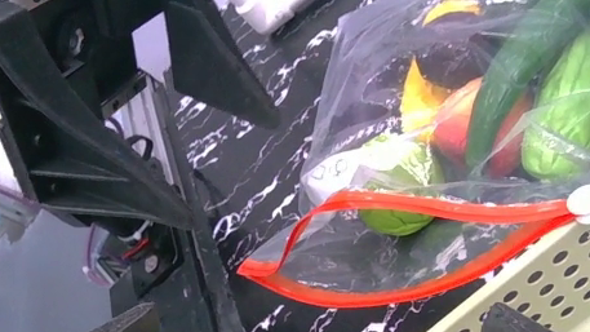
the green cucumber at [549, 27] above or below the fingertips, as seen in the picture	above
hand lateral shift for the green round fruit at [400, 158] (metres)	0.048 right
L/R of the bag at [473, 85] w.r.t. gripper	right
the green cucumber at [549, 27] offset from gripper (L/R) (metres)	0.135 right
